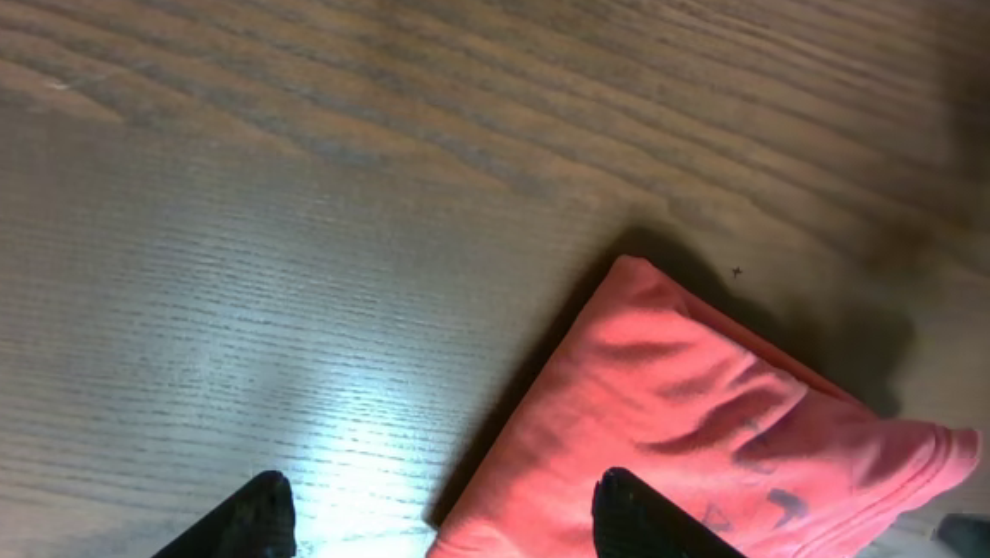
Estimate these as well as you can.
Input: Is the shirt @ x=699, y=440 left or right of the gripper, and by how much in millimeters? Roughly is fine. Just the number. Use signs: + is right.
Output: +110
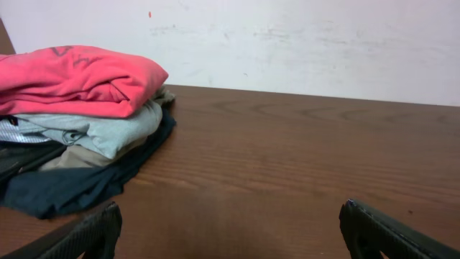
Input: Is the light-blue garment @ x=101, y=133 left or right of the gripper, and by how much in millimeters? Roughly is fine. Just the number. Positive means right.
Output: -146
